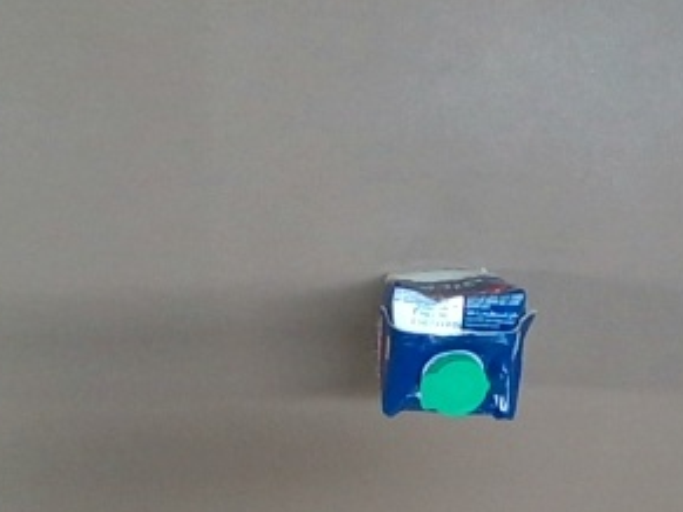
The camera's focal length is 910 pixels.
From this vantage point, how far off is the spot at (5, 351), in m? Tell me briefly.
Somewhere near 0.677 m.
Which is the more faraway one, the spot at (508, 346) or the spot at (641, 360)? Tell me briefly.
The spot at (641, 360) is more distant.
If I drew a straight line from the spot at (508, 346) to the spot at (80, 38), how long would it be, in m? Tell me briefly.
Roughly 0.385 m in a straight line.
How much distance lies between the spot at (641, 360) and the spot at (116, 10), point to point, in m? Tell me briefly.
I'd say 0.443 m.
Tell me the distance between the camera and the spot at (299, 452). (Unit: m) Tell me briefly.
I'd estimate 0.665 m.
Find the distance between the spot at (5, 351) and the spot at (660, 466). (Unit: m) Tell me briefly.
Estimated: 0.484 m.
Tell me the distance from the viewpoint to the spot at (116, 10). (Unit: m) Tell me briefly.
That's 0.647 m.
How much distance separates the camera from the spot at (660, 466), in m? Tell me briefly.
About 0.642 m from the camera.
